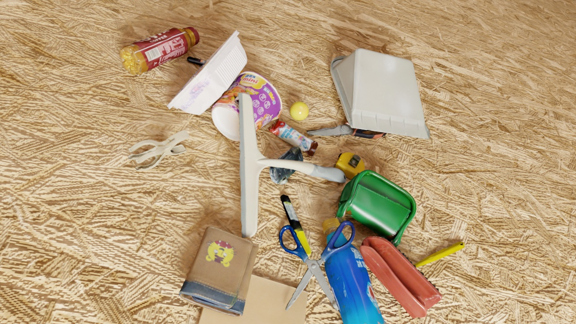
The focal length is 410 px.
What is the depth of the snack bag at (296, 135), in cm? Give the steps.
Edges: (272, 124), (315, 151)
True size across the view ≈ 10.1 cm
Size in pixels = √((315 - 272)² + (151 - 124)²) = 51 px
Depth = focal length × true size / size in pixels = 410 × 10.1 / 51 = 81.2 cm
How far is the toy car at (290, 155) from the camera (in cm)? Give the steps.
Edges: (300, 150), (272, 181)
True size across the view ≈ 7.8 cm
Size in pixels = √((300 - 272)² + (181 - 150)²) = 42 px
Depth = focal length × true size / size in pixels = 410 × 7.8 / 42 = 76.1 cm
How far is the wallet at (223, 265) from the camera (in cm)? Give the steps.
Edges: (236, 235), (208, 308)
True size across the view ≈ 11.1 cm
Size in pixels = √((236 - 208)² + (308 - 235)²) = 78 px
Depth = focal length × true size / size in pixels = 410 × 11.1 / 78 = 58.3 cm
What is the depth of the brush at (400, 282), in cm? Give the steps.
Edges: (364, 239), (430, 307)
True size across the view ≈ 15.5 cm
Size in pixels = √((430 - 364)² + (307 - 239)²) = 95 px
Depth = focal length × true size / size in pixels = 410 × 15.5 / 95 = 66.9 cm
